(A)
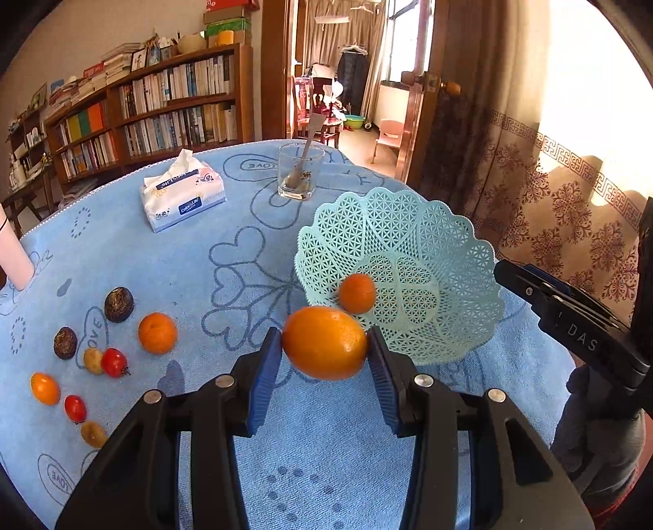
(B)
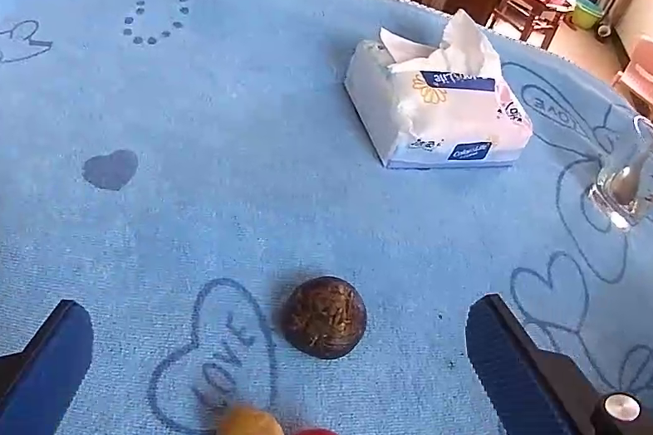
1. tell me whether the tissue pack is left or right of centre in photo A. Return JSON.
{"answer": "left"}
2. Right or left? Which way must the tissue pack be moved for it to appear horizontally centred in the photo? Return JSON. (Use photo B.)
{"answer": "left"}
